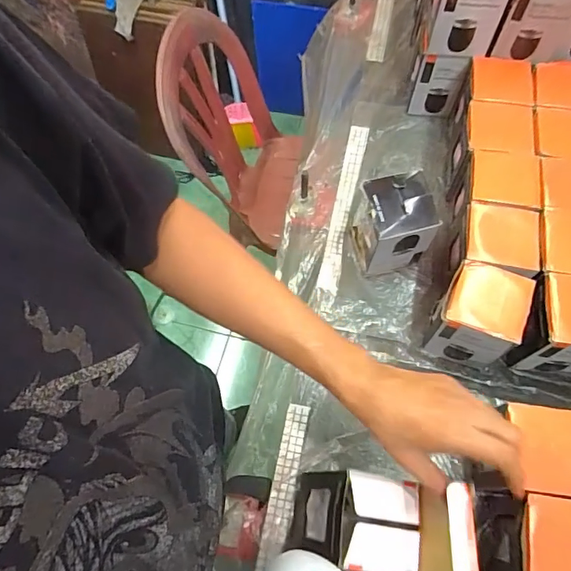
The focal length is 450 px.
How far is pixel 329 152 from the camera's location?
0.805 metres

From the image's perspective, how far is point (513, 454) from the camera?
0.352 metres

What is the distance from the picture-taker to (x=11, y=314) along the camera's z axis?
7.28 inches

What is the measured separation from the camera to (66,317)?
0.690 feet

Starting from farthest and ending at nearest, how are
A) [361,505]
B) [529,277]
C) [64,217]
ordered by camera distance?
[529,277], [361,505], [64,217]

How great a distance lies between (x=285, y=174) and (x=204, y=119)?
361 millimetres

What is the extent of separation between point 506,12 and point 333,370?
0.586 metres

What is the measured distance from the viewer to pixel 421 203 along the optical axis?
580 mm

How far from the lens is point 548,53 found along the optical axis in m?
0.688

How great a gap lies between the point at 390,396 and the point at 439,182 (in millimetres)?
498

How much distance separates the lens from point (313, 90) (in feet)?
3.999

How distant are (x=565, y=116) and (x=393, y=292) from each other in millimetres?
349

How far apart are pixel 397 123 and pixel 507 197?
0.295 metres

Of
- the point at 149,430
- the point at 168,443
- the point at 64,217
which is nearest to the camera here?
the point at 64,217

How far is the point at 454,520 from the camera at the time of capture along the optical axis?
379 mm

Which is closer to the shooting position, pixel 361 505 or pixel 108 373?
pixel 108 373

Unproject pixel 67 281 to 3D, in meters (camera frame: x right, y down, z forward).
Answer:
(-0.103, -0.002, 0.213)

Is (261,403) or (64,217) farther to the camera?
(261,403)

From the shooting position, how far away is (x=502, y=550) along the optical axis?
0.501 meters

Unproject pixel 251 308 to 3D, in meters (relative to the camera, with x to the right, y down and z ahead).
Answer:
(-0.030, 0.021, 0.398)

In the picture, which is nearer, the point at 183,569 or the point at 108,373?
the point at 108,373

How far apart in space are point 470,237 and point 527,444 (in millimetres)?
258

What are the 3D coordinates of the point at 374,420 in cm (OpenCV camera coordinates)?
(7.8, 11.9, 38.4)
